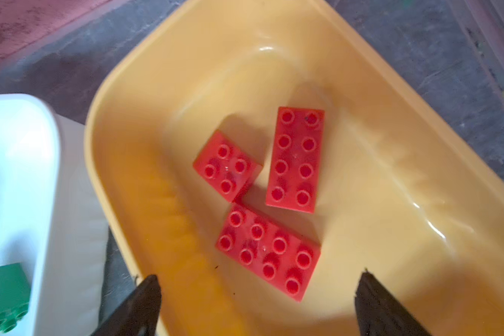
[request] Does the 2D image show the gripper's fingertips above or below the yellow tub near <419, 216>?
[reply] Below.
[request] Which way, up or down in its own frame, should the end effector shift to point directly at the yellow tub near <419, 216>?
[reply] Down.
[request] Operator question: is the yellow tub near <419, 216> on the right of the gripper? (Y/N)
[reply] Y.
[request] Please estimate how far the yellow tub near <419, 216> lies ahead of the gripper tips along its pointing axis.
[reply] 62 millimeters.
